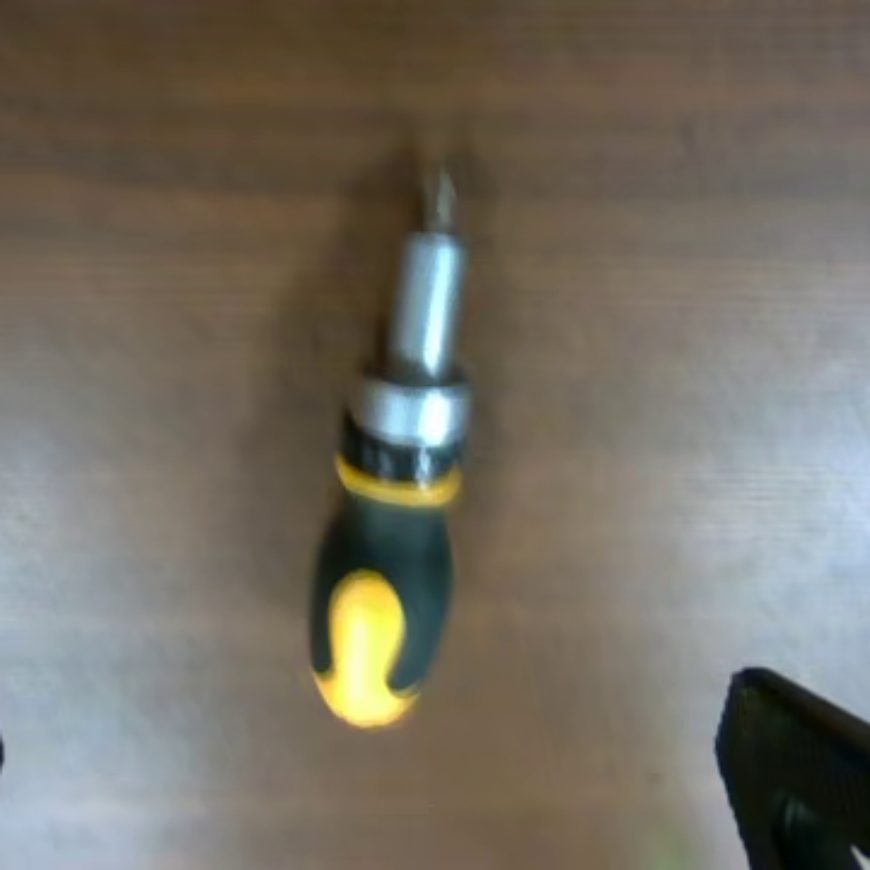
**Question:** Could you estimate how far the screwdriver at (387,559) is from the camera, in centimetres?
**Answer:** about 15.2 centimetres

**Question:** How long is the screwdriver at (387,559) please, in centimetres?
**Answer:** about 11.6 centimetres

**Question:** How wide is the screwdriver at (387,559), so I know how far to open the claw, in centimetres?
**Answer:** about 2.2 centimetres

